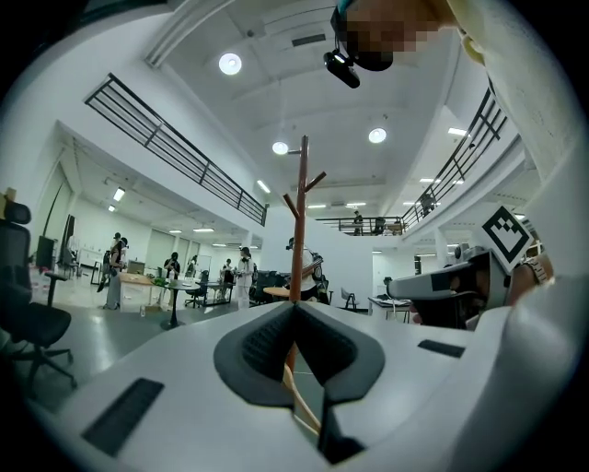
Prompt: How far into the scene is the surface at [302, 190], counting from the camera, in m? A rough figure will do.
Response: 0.49

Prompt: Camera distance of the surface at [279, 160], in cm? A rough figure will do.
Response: 630

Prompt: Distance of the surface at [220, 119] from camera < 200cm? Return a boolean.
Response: false

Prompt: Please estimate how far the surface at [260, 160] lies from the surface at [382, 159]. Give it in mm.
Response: 5684

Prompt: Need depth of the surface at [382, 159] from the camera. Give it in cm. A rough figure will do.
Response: 527

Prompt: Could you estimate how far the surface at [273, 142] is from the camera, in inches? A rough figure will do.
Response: 206

